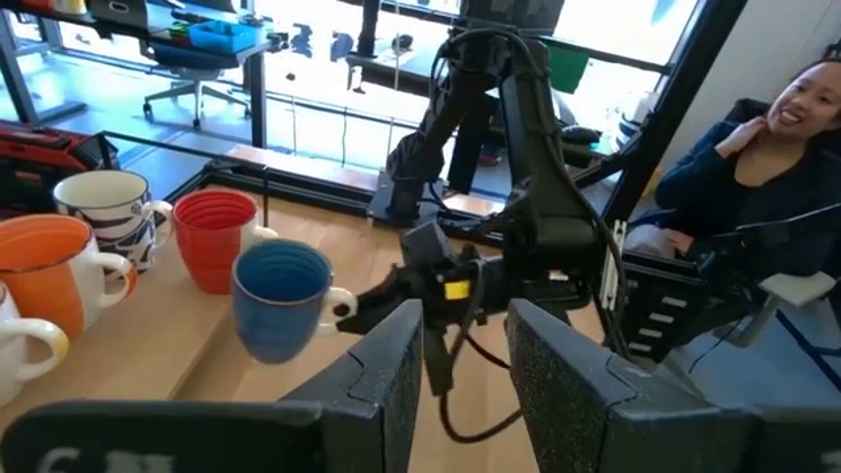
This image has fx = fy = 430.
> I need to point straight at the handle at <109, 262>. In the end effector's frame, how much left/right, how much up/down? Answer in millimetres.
left 313 mm / down 101 mm
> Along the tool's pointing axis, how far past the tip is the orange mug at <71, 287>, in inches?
around 9.8 in
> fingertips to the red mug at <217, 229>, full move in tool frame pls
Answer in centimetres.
left 23.2 cm / down 8.7 cm / forward 33.0 cm
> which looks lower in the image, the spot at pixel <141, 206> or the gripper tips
the gripper tips
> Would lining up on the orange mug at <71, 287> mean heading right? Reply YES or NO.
NO
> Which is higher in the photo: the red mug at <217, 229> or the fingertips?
the red mug at <217, 229>
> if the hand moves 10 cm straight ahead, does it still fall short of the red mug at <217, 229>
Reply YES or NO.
YES
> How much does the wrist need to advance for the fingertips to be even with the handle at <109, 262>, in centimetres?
around 27.4 cm
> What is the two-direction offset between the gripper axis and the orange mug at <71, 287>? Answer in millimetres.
left 332 mm / down 115 mm
